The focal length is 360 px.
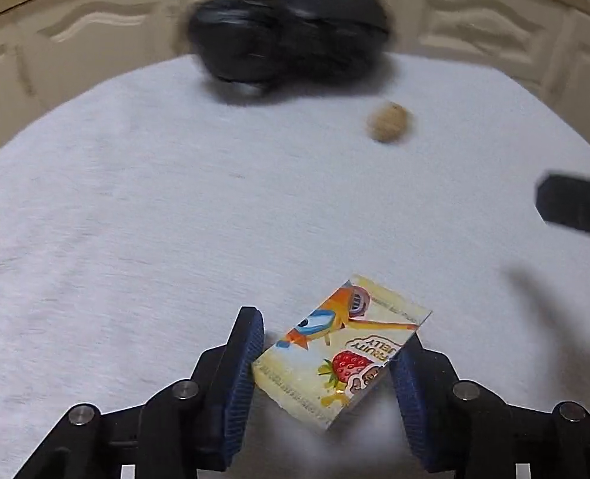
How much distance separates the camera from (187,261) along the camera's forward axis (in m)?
0.175

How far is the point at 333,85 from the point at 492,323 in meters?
0.206

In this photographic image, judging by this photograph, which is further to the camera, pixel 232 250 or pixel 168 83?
pixel 168 83

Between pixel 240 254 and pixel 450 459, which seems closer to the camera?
pixel 450 459

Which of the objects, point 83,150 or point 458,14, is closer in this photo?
point 83,150

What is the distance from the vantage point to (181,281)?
16.9 cm

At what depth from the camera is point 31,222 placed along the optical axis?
184 mm

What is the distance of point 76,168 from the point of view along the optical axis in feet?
0.697

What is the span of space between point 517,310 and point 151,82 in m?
0.301

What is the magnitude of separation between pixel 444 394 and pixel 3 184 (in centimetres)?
28.7

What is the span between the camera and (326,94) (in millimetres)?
257

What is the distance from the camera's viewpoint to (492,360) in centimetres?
14.2

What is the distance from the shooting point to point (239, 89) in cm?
25.9

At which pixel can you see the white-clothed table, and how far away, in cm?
(115, 228), 18.7 cm

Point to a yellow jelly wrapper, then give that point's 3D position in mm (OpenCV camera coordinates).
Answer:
(345, 357), at (14, 35, 104)

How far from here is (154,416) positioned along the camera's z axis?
0.241 ft

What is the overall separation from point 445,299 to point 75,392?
6.97 inches

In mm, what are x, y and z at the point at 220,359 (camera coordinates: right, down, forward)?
(-21, 35, 100)

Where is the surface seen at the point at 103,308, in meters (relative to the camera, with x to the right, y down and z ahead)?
(-0.093, 0.035, 0.160)
